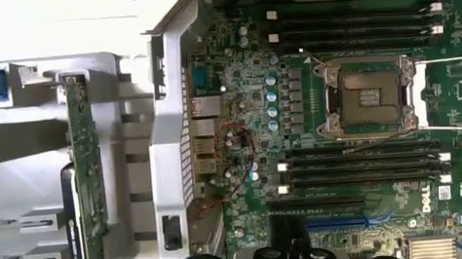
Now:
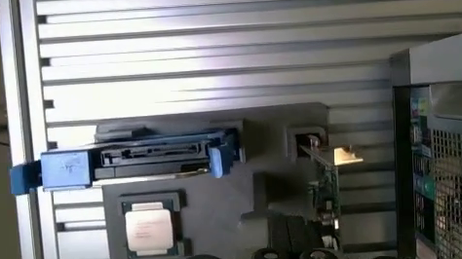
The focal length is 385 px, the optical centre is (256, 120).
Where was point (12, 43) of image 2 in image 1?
out of view
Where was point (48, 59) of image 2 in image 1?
out of view
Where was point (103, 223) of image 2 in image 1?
out of view
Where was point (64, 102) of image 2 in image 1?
out of view
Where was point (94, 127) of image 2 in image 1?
out of view
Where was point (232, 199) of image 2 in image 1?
hidden
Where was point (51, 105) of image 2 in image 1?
out of view
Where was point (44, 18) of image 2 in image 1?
out of view
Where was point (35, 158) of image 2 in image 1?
out of view
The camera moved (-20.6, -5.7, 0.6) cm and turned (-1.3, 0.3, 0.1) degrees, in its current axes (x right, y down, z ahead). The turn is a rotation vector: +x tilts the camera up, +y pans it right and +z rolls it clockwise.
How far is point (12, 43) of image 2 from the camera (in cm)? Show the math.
Same point in image 1: out of view, so can't triangulate
Depth by eye ≈ 36.1 cm
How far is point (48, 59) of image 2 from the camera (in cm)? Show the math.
Same point in image 1: out of view, so can't triangulate
Depth by eye ≈ 36.5 cm
